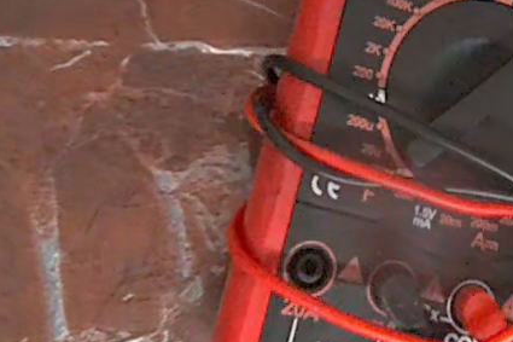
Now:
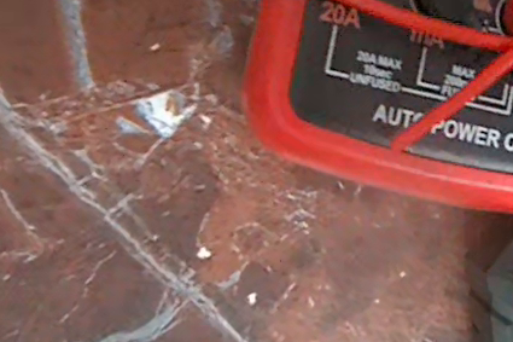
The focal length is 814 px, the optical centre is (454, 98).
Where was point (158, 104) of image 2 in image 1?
out of view
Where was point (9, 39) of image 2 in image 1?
out of view
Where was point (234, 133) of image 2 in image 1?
out of view
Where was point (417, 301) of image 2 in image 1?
out of view
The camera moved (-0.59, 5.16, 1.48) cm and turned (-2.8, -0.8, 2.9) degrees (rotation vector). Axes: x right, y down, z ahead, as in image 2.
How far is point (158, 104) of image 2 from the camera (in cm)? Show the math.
Match in image 1: out of view, so can't triangulate
Depth by eye ≈ 19.1 cm
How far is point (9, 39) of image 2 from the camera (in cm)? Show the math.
Match in image 1: out of view, so can't triangulate
Depth by eye ≈ 18.3 cm
